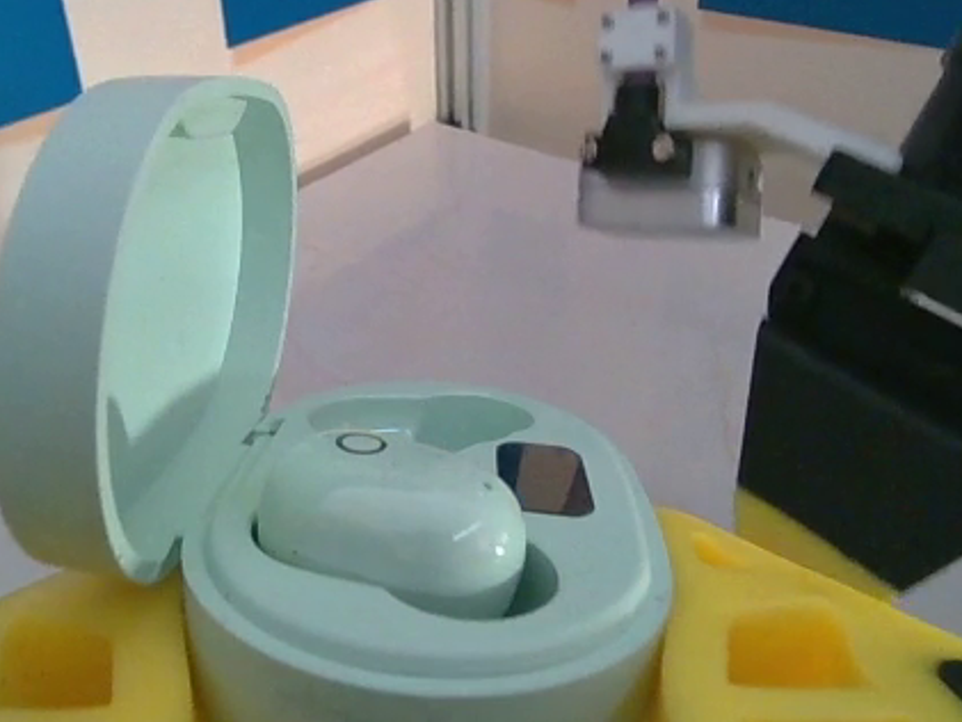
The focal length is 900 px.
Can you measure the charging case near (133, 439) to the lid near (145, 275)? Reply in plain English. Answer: The distance is about 1.5 cm.
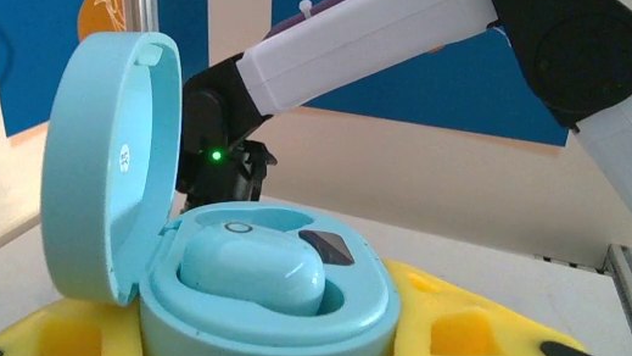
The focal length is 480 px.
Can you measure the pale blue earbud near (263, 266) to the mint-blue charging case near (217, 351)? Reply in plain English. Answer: The distance is about 1.3 cm.
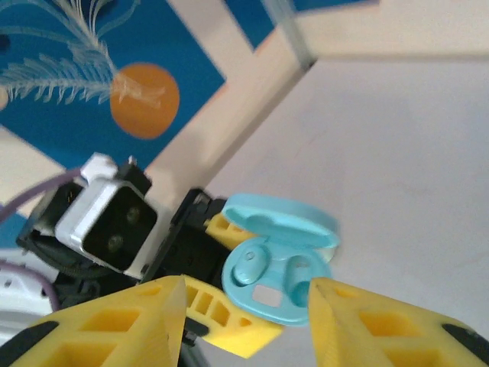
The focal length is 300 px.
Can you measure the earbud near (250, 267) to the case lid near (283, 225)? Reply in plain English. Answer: The distance is about 2.8 cm.
